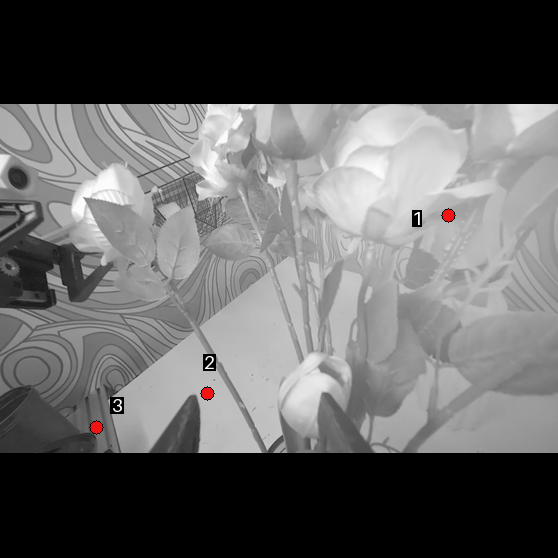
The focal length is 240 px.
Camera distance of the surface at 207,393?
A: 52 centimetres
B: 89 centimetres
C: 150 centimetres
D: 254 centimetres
A
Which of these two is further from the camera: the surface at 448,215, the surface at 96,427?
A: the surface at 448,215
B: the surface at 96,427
B
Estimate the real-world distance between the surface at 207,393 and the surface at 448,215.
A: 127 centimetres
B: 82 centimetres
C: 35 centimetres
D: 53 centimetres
D
